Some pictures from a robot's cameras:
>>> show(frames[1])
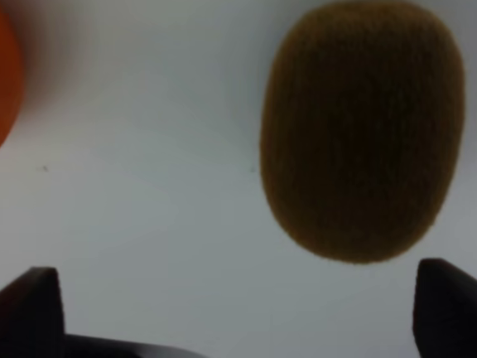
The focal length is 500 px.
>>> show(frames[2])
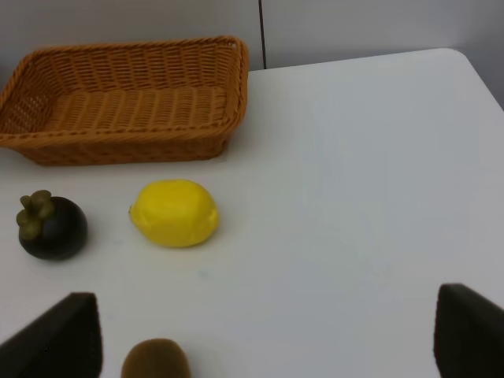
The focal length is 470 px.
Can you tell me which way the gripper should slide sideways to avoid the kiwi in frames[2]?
right
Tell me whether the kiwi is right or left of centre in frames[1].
right
